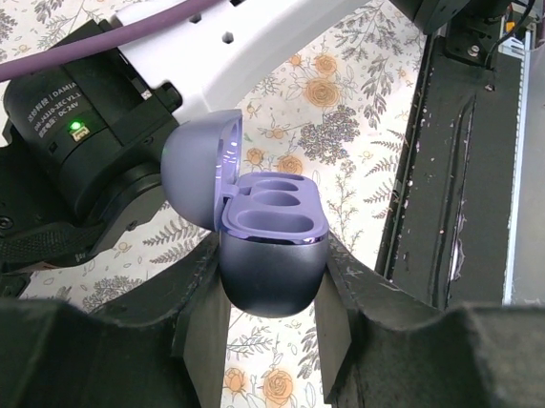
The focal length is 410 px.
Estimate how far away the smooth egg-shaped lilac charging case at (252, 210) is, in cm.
11.6
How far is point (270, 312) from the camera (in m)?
0.101
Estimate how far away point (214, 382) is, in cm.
10.1
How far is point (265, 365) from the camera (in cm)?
37.1
